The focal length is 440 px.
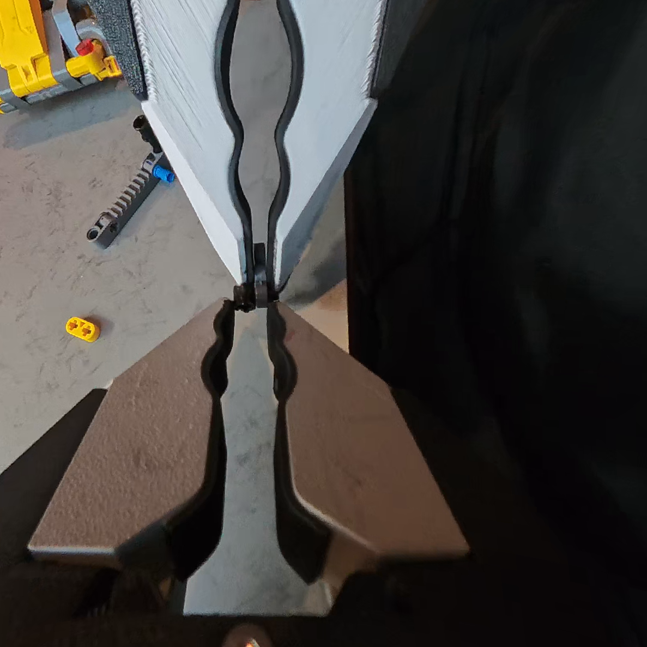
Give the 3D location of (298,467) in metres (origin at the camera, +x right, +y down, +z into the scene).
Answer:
(-0.005, 0.026, 0.076)

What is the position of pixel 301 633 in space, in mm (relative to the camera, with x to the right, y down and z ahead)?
(-3, 37, 50)

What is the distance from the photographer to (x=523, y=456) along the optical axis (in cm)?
21.8

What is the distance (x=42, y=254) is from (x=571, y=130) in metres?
0.218

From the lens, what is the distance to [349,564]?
0.066 meters

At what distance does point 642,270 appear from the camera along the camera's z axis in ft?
0.460

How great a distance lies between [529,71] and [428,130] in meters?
0.078

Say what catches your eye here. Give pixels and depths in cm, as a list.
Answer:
- small yellow beam (83, 327): 17.1 cm
- grey table (23, 266): 19.2 cm
- black toothed rack (125, 198): 18.7 cm

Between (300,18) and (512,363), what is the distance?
0.512ft

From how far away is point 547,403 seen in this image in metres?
0.187

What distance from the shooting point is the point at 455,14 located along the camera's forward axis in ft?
0.969

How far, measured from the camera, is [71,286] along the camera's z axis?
0.183 meters

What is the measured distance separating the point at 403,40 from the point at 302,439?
0.324 ft

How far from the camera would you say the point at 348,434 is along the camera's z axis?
0.278ft

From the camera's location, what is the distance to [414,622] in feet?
0.187
